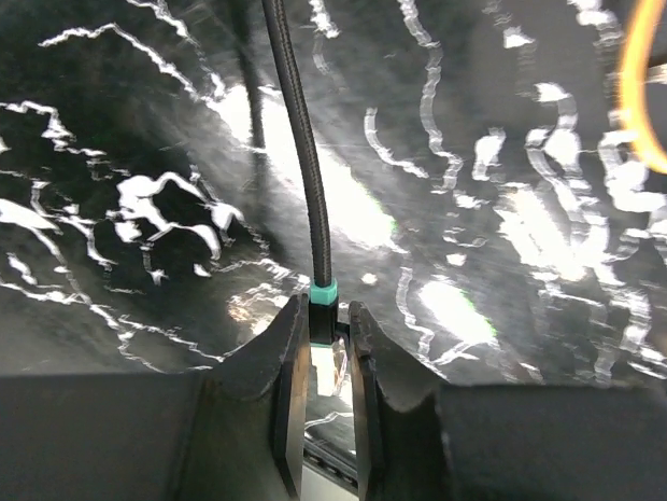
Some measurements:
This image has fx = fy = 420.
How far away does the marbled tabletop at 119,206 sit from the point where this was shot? about 14.7 cm
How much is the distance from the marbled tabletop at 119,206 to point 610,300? about 30.0 cm
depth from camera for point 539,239 about 23.3 cm
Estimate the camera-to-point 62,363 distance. about 15.8 cm
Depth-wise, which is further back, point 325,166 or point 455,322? point 455,322
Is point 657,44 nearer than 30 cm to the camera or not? yes
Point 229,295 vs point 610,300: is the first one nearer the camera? yes
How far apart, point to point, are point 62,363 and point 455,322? about 18.5 cm
